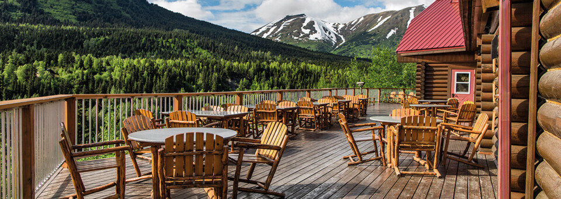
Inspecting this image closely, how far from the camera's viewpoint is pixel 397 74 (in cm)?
4212

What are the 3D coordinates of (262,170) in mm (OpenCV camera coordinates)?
(-226, 877, 4547)

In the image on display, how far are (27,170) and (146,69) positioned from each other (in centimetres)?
8096

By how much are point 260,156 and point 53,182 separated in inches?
89.2

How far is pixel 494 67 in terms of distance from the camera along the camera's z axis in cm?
570

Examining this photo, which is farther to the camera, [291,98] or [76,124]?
[291,98]

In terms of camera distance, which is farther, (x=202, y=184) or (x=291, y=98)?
(x=291, y=98)

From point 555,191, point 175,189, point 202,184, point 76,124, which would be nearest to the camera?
point 555,191

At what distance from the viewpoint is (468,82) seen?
1330 centimetres

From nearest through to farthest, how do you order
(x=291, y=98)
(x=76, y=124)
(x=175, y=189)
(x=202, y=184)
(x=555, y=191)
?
(x=555, y=191) < (x=202, y=184) < (x=175, y=189) < (x=76, y=124) < (x=291, y=98)

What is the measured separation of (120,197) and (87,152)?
52 cm

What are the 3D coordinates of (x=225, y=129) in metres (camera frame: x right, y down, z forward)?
(-0.59, 0.33, 3.97)

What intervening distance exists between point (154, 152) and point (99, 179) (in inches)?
59.8

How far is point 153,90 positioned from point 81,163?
7971 centimetres

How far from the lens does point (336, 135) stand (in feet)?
26.1

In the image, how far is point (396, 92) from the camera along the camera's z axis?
75.5 ft

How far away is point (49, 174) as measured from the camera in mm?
4074

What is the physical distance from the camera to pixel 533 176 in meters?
2.29

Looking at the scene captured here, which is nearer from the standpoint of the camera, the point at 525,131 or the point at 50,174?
the point at 525,131

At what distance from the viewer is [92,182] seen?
3.97 meters

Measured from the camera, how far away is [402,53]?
13.9 m

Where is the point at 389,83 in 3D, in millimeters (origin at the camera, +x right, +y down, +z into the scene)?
(11769, -1704, 39938)

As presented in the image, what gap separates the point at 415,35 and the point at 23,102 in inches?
539
